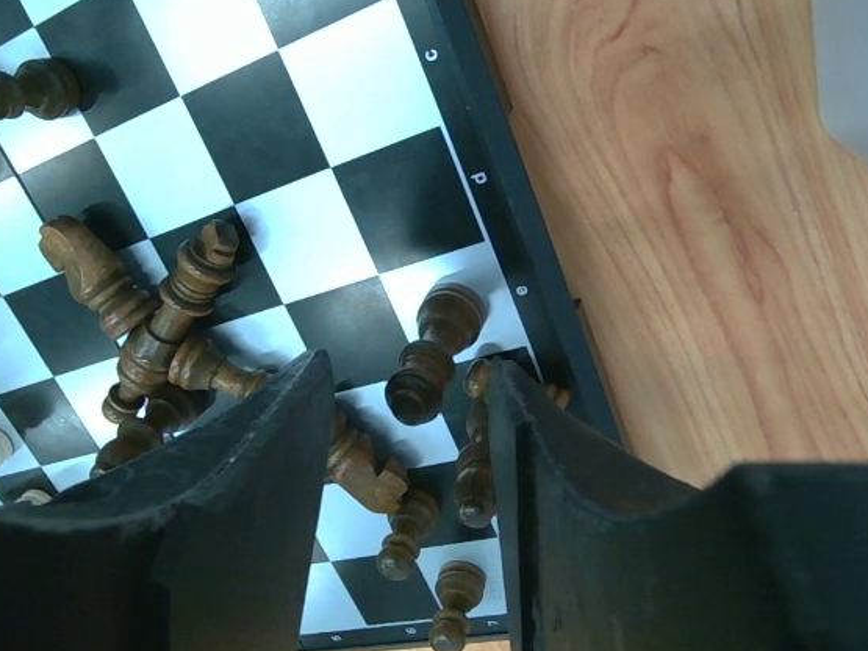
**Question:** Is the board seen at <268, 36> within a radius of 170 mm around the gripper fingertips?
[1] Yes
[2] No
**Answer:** [1] Yes

